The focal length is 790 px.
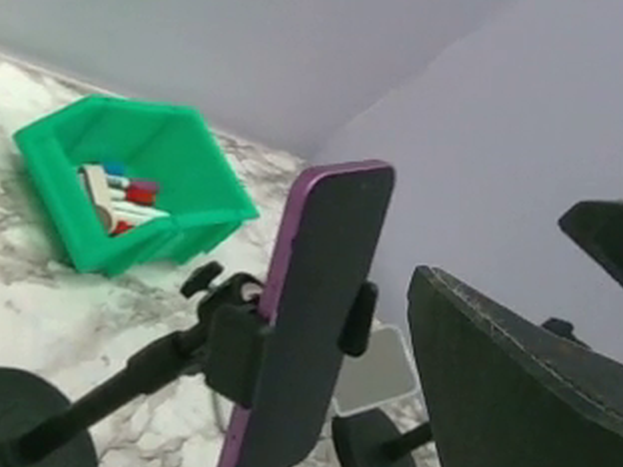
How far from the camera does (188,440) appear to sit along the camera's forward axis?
1.876ft

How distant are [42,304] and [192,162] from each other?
214mm

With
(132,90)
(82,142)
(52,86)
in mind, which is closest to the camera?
(82,142)

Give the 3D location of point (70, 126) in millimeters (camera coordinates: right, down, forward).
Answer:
(-185, -82, 581)

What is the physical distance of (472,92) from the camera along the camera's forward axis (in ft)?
3.157

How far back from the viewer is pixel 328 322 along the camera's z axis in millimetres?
336

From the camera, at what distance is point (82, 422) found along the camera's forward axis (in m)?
0.402

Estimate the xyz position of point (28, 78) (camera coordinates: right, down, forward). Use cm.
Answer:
(-25.1, -13.7, 66.3)

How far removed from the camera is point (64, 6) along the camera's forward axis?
2.142 ft

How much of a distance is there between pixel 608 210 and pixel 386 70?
0.704 metres

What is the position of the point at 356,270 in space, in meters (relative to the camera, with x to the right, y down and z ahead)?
(0.018, 0.015, 0.340)

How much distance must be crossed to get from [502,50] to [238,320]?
0.742 metres

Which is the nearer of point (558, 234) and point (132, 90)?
point (132, 90)

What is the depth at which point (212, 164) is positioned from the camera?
68.5 cm

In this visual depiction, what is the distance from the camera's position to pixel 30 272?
0.536 m

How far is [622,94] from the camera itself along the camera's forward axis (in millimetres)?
873

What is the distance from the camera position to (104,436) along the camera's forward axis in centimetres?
51.0

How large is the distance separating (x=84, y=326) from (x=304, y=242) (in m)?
0.310

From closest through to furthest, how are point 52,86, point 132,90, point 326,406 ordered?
point 326,406, point 52,86, point 132,90

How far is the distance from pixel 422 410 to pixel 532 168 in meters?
0.298

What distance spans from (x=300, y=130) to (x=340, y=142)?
0.071 m

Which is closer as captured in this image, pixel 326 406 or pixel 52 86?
pixel 326 406

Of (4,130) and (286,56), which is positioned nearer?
(4,130)
